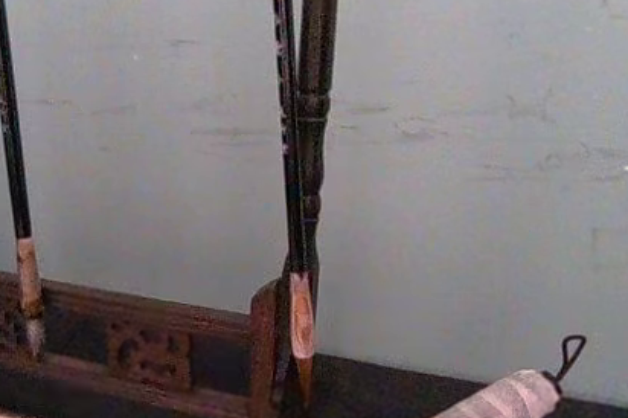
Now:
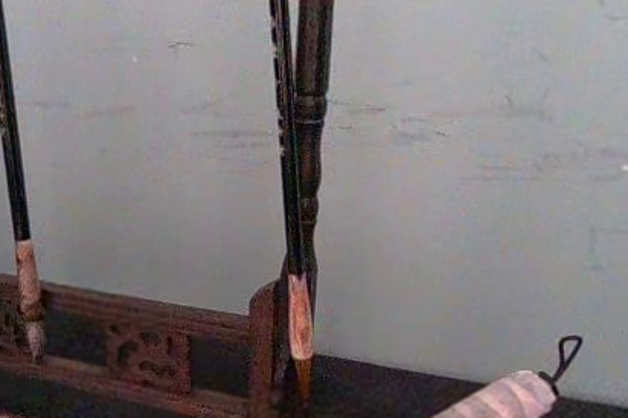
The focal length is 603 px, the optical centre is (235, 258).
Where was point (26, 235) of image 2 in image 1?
[27, 233]
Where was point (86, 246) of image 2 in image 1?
[86, 244]
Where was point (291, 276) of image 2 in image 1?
[293, 275]
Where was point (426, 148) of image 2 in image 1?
[427, 148]
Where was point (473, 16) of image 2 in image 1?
[475, 15]
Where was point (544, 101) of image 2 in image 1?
[547, 101]
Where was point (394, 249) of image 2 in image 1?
[395, 248]
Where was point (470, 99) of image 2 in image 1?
[472, 99]
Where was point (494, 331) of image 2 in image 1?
[495, 331]
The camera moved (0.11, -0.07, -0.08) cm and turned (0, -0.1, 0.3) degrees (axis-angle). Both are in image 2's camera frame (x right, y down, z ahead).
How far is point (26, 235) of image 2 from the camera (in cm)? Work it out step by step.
In image 1: (27, 233)
Lens distortion: small
Without the rotation = (27, 233) rotated by (0, 0.1, -0.3) degrees = (28, 234)
Disparity in x = 28 - 26 = 2 px, too small to triangulate
Depth by eye ≈ 29.6 cm
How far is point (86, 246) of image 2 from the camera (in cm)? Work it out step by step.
In image 1: (86, 244)
Lens distortion: small
Without the rotation = (86, 244) rotated by (0, 0.1, -0.3) degrees = (87, 245)
Disparity in x = 87 - 86 = 1 px, too small to triangulate
Depth by eye ≈ 50.6 cm
